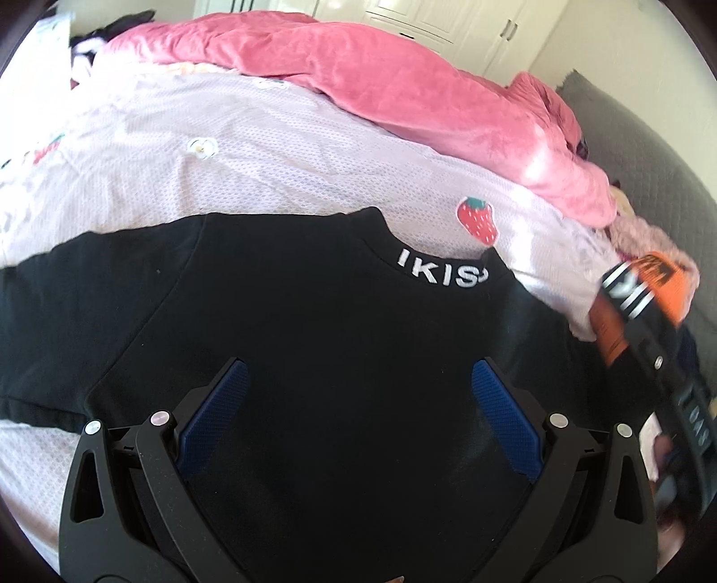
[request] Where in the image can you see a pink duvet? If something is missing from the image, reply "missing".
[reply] column 403, row 85
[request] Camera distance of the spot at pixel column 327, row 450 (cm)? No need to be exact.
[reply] 13 centimeters
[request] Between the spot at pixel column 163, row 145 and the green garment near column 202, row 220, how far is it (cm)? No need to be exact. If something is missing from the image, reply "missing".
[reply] missing
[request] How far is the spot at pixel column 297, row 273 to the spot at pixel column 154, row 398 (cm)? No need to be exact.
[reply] 12 centimeters
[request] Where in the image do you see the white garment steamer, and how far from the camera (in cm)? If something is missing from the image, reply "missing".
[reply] missing
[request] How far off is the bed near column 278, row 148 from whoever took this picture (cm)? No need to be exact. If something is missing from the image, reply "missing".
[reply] 25 centimeters
